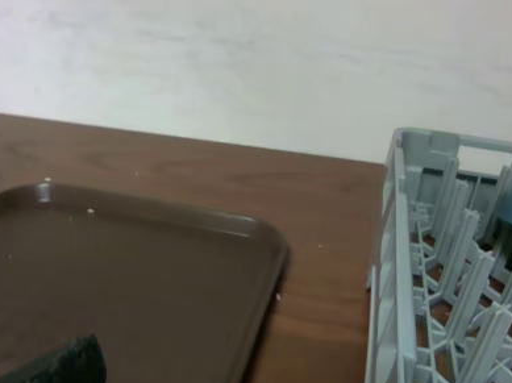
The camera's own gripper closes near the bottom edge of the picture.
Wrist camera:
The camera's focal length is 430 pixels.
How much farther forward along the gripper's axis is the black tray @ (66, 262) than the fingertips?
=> 243 millimeters.
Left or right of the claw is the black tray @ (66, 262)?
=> Left.
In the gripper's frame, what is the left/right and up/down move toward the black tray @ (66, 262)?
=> 207 millimeters to the left / 119 millimeters down.
